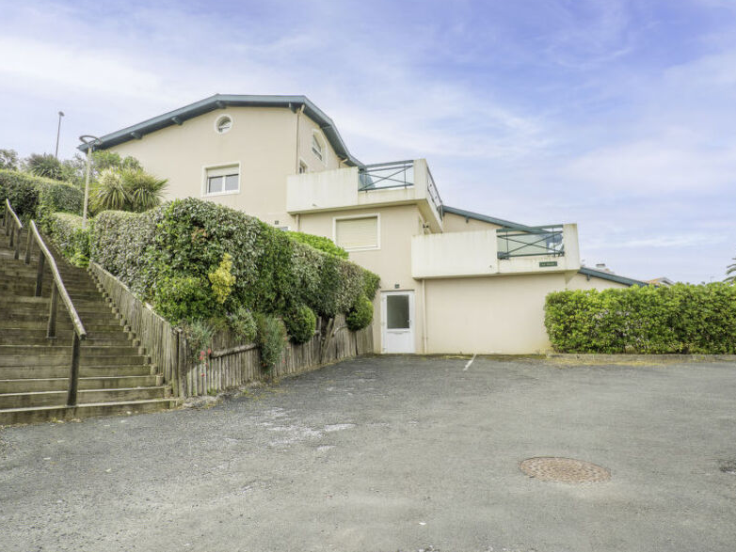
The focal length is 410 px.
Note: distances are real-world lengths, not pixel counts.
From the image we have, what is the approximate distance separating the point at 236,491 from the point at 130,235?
288 inches

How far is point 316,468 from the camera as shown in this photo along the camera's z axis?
12.0ft

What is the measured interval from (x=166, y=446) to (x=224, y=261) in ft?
12.4

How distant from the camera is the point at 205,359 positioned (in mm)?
6779

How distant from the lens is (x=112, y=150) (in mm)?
20042

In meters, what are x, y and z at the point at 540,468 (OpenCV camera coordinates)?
(1.52, 1.70, 3.61)

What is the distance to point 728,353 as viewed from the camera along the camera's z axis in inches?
472

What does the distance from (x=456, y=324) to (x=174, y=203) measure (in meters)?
11.5

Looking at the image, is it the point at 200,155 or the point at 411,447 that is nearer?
the point at 411,447

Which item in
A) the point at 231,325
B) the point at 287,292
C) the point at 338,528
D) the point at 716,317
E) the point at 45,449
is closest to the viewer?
the point at 338,528

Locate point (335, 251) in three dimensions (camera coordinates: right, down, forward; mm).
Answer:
(-1163, -875, 14636)

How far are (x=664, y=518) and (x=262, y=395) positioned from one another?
19.9 feet

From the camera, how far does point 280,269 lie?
9.21 metres

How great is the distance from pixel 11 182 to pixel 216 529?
19997 mm

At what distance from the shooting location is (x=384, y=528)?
2506 millimetres

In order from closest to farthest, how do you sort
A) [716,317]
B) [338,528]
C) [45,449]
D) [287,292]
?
[338,528] < [45,449] < [287,292] < [716,317]

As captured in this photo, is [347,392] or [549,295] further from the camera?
[549,295]

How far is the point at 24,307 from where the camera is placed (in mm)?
7610

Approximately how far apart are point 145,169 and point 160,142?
146 centimetres

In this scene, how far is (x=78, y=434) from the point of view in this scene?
4666mm

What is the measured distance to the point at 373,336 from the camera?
16.2 metres

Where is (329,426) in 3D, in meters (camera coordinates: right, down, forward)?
(-0.49, 1.92, 5.22)

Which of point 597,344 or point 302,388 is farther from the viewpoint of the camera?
point 597,344
